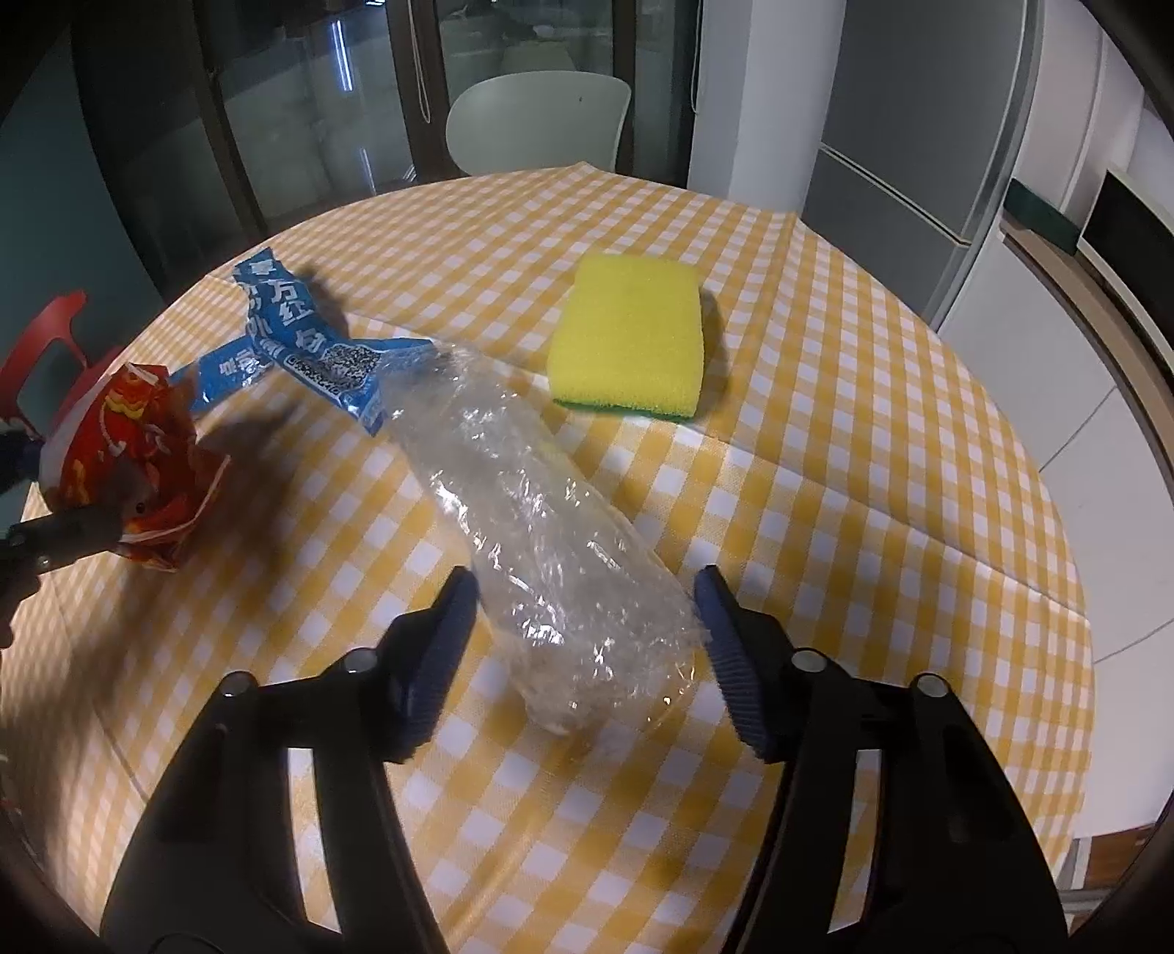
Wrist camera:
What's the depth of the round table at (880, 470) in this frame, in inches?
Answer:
That's 6.4 inches.
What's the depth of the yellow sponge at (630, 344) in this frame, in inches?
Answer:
That's 6.5 inches.
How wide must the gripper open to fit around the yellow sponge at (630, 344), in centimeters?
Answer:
It measures about 5.9 centimeters.
